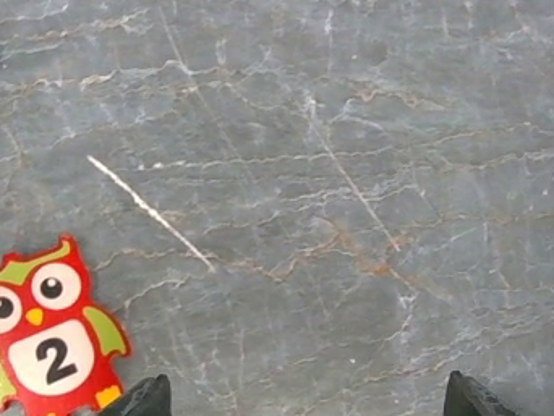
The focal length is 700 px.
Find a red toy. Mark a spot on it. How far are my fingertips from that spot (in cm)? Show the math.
Where the fingertips would meet: pixel (308, 398), depth ≈ 14.9 cm
Red toy: pixel (52, 337), depth ≈ 26.3 cm
Forward = object depth - fingertip depth = 26.3 - 14.9 = 11.4 cm
Right of the fingertips ≈ -9.8 cm
Down from the fingertips ≈ -0.8 cm
Straight-line distance = √(forward² + right² + down²) = √(11.4² + (-9.8)² + (-0.8)²) = 15.1 cm
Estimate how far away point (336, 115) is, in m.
0.326
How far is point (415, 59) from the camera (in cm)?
34.2
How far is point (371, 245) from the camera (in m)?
0.329
